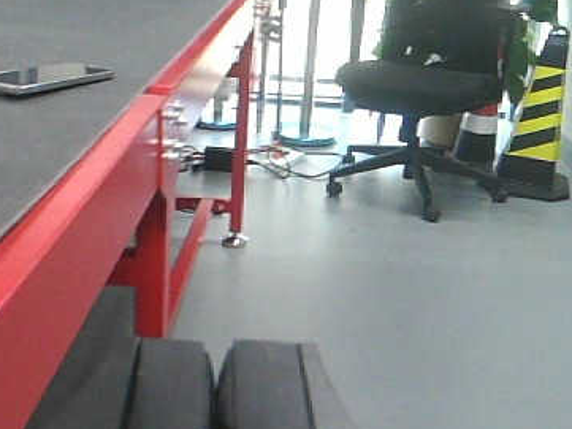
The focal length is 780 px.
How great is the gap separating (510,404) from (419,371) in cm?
20.9

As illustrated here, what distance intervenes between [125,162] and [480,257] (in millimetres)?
2017

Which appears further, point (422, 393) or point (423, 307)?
point (423, 307)

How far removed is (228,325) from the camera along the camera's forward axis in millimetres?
2017

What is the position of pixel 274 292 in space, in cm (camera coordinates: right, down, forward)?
(-3.1, 21.9, 221.5)

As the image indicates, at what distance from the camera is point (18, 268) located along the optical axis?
1.397 feet

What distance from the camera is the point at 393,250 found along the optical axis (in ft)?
8.342

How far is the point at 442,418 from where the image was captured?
1.711 m

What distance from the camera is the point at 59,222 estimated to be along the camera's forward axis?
0.497 meters

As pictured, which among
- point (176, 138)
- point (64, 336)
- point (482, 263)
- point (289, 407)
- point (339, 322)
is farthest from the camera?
point (482, 263)

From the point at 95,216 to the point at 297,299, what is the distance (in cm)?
161.2

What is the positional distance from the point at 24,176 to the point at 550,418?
148.0cm

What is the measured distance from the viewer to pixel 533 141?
3099mm

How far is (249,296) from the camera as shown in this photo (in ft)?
7.129

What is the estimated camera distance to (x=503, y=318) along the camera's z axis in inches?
84.78

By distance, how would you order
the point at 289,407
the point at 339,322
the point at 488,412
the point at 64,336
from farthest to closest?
the point at 339,322
the point at 488,412
the point at 64,336
the point at 289,407

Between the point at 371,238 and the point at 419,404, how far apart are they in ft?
3.105

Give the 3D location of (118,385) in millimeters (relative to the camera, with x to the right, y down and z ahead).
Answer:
(-23, 23, 103)

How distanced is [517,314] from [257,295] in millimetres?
697

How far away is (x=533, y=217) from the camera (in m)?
2.905

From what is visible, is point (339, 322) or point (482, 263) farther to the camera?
point (482, 263)

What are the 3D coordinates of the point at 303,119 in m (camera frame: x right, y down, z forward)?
(0.079, -0.435, 3.601)

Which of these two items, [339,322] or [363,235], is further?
[363,235]
